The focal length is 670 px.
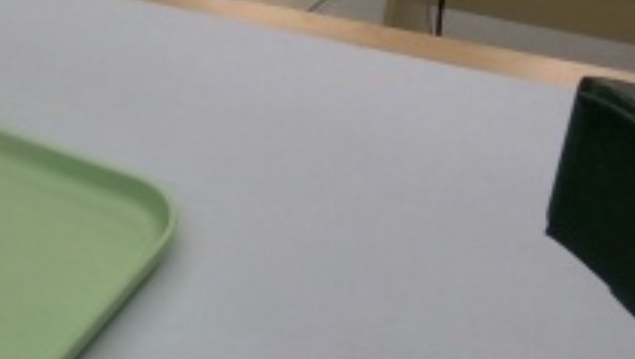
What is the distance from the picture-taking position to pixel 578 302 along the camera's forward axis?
28.1cm

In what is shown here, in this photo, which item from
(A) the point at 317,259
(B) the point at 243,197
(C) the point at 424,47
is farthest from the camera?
(C) the point at 424,47

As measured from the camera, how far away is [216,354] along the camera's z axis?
0.761ft

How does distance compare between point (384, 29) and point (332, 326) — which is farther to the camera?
point (384, 29)

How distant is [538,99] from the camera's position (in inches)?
16.75

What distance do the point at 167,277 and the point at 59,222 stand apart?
0.180ft

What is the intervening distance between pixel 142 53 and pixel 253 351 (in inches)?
10.26

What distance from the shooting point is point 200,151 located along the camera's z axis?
13.28 inches

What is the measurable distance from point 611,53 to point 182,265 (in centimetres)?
142.4

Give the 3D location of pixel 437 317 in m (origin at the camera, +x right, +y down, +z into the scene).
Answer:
(0.042, 0.050, 0.263)

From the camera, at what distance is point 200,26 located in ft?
1.57

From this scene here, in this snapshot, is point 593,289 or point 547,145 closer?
point 593,289

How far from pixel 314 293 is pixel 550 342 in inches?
3.33

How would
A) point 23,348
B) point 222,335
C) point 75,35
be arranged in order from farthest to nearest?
point 75,35 > point 222,335 > point 23,348

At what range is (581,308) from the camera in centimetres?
27.8

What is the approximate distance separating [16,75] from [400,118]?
0.23 meters

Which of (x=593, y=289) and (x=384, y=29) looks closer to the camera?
(x=593, y=289)

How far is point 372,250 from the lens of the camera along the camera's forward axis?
291 millimetres

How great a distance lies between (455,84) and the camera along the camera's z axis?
434mm

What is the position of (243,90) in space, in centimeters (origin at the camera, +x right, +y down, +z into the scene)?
(-4.5, -5.4, 39.9)

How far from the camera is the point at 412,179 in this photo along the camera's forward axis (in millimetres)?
339

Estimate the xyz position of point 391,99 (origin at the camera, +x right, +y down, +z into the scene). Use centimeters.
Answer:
(4.2, -4.8, 40.7)

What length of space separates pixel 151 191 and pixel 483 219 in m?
0.15
